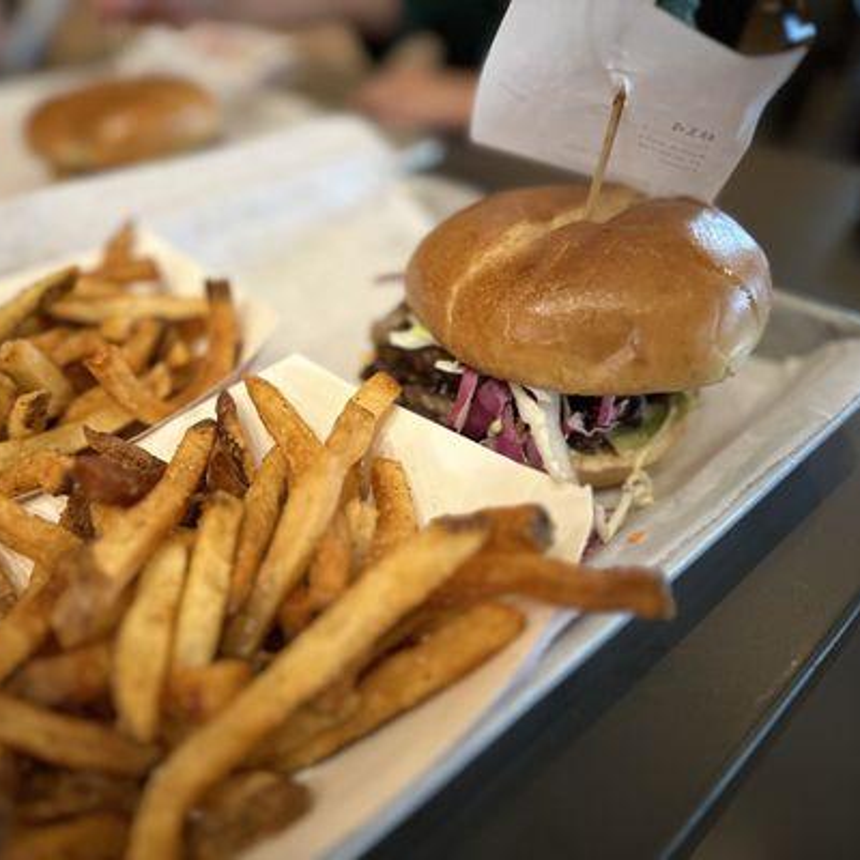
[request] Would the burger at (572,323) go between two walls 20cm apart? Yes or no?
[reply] Yes
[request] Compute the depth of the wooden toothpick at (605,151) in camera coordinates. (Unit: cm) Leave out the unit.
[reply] 30.5
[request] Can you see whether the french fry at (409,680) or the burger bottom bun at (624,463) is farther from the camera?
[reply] burger bottom bun
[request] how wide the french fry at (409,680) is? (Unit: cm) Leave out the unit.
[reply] 1.2
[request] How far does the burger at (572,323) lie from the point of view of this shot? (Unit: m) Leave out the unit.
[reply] 0.285
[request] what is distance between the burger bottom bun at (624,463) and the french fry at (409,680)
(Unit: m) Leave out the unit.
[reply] 0.118
